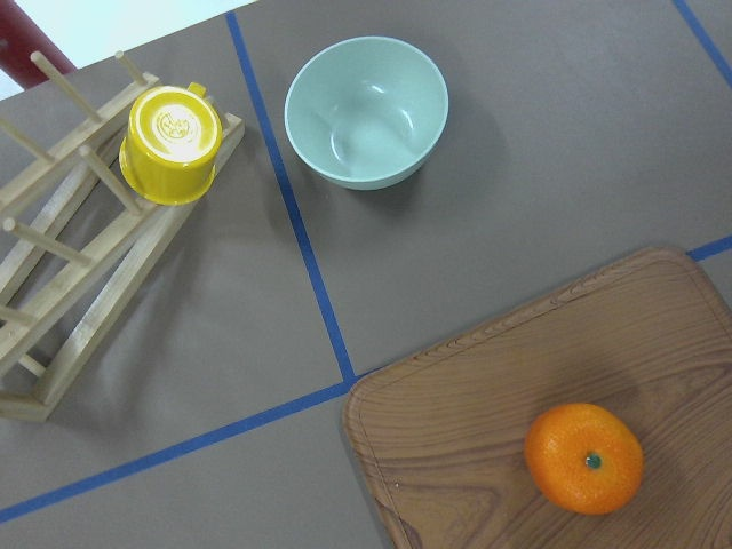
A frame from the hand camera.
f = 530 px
The spot at (259, 238) vs the spot at (665, 307): is the first one farther from the camera? Answer yes or no.
Yes.
Would you say the spot at (659, 442) lies more than 200 mm from where the camera is? Answer yes or no.
Yes.
what is distance of the spot at (105, 133) to the camera
497 mm.
Taking depth into account, what's the distance between the spot at (659, 442) and the spot at (160, 126)?
432 mm.
Between the spot at (15, 272) and the spot at (160, 126), which is further from where the shot was taken?
The spot at (15, 272).
need distance the spot at (501, 227) to the spot at (105, 133)
373 mm.
How much is the distance from the spot at (665, 307) to the spot at (259, 238)?
338 mm.
Please tell me the depth of the spot at (501, 227) as seen from the camera.
452 mm.
